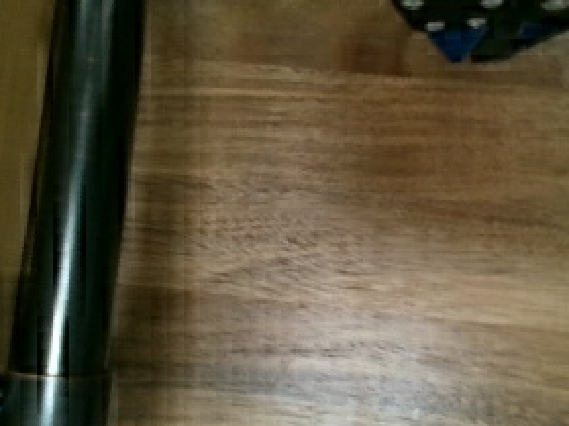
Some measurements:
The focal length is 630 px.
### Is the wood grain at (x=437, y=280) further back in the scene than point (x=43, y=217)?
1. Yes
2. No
1

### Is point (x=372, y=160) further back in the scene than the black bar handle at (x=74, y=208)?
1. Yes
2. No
1

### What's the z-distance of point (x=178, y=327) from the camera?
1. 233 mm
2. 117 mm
1

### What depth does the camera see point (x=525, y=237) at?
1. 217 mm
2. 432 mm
1

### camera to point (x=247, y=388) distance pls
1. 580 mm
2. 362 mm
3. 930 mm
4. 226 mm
4

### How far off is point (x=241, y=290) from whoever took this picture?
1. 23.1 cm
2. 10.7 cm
1

